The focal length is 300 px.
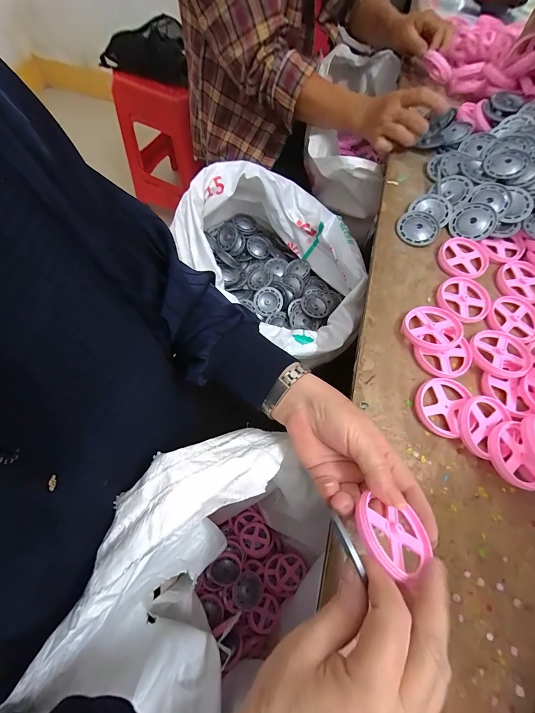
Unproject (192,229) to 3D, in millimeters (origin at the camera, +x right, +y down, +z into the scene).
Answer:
(-130, -219, 518)

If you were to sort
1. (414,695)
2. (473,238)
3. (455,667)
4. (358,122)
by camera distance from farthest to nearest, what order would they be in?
(358,122)
(473,238)
(455,667)
(414,695)

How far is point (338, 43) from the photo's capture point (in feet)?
2.073

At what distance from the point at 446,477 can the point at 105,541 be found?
32.4cm

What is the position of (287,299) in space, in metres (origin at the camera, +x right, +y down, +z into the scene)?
(0.042, -0.117, 0.616)

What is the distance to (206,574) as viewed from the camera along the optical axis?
2.047 ft

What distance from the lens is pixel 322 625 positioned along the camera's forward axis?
7.08 inches

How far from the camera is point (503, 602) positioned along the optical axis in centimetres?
27.0

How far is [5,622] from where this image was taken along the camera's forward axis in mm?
218

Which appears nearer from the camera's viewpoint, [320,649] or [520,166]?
[320,649]

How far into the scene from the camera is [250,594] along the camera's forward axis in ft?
2.022

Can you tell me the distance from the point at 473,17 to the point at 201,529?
1.167m

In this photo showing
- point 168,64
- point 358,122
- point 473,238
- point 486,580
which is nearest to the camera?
point 486,580

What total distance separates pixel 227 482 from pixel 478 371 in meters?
0.319

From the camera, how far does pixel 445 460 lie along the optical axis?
0.314 metres

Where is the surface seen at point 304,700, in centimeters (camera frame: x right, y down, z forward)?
(1.9, 17.7, 15.4)

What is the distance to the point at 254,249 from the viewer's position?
0.691 meters

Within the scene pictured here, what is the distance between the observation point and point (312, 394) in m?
0.273

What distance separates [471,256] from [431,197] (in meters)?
0.106

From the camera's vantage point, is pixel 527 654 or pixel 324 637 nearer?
pixel 324 637

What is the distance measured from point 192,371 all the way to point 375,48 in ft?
2.792

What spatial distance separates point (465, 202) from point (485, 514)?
408 millimetres

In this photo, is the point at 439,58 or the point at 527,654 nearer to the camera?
the point at 527,654
